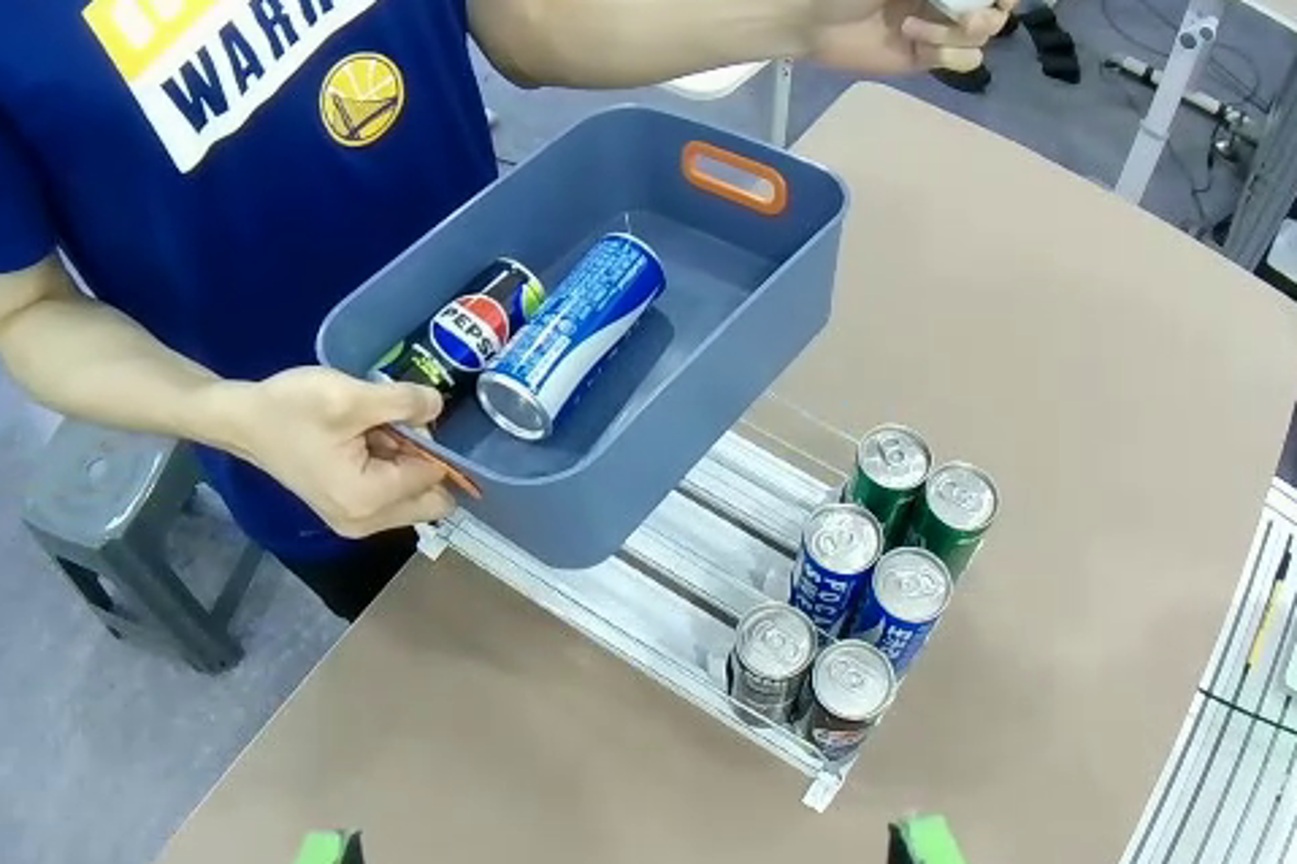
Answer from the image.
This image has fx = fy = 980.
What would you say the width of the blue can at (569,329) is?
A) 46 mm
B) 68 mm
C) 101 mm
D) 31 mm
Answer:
A)
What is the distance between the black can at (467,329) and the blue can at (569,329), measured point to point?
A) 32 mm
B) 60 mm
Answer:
B)
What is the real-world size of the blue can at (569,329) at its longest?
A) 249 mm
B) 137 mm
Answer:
B)
